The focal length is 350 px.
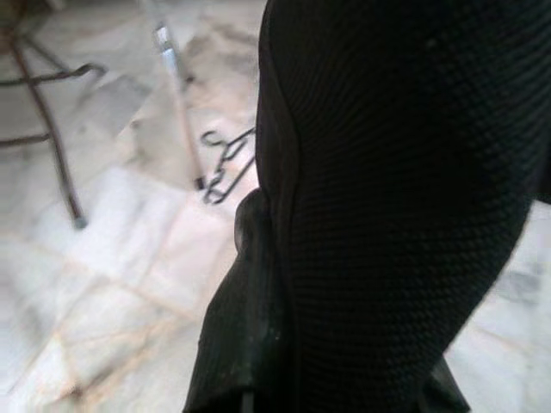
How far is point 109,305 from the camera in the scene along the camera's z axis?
0.764 meters

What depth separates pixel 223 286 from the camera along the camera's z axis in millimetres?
67

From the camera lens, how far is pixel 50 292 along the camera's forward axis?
2.568 feet

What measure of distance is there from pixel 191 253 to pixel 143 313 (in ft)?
0.545

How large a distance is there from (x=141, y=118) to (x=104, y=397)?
0.727 meters

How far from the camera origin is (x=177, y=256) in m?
0.811

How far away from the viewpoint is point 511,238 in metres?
0.064

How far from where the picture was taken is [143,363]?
70.2 centimetres

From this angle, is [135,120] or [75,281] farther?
[135,120]

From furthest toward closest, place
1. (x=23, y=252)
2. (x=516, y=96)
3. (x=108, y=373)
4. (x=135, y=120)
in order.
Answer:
1. (x=135, y=120)
2. (x=23, y=252)
3. (x=108, y=373)
4. (x=516, y=96)

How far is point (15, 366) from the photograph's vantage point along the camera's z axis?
0.713m

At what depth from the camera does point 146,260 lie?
809 millimetres

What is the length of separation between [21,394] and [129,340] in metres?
0.221

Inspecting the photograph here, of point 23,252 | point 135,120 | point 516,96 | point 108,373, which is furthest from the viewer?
point 135,120

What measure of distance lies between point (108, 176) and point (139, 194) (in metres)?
0.109

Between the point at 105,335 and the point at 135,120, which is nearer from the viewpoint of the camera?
the point at 105,335

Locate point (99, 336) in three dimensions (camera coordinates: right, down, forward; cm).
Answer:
(-38.0, 27.7, 73.5)

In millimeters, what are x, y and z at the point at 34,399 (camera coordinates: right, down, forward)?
(-482, 381, 682)

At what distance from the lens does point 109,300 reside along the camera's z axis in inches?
30.32

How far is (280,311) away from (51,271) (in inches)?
36.41

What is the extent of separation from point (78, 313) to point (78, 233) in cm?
19.5

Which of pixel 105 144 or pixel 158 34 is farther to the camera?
pixel 105 144

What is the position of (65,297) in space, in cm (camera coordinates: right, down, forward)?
(-48.1, 20.3, 77.8)
